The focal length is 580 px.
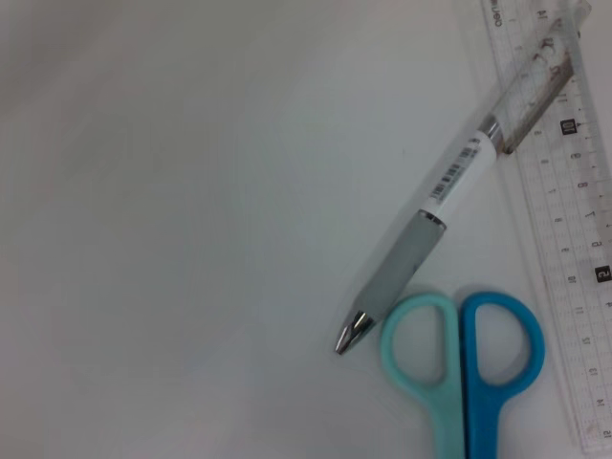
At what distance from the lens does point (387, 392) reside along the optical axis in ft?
0.65

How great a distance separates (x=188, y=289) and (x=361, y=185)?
0.238ft

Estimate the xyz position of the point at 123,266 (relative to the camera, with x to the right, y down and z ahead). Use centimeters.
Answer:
(-6.9, 1.3, 21.2)

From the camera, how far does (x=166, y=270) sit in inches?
8.27

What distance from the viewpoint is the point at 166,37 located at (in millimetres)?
227

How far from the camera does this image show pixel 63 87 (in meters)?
0.23

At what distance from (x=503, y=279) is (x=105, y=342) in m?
0.14

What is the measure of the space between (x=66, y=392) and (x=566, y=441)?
0.558ft

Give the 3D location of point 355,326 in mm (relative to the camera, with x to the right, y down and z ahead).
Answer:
(15, 32, 196)

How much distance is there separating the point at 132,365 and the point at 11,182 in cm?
8.4

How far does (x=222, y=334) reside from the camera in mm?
205

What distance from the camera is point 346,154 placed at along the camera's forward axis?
212 millimetres

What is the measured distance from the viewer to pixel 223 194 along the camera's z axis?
0.21 m

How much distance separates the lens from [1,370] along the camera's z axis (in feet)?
0.69

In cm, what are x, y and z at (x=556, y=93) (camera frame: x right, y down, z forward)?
(8.7, -4.9, 20.9)

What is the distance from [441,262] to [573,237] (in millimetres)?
45

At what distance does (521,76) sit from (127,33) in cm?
15.0

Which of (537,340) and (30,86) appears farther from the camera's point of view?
(30,86)

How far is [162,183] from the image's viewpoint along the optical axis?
216 millimetres
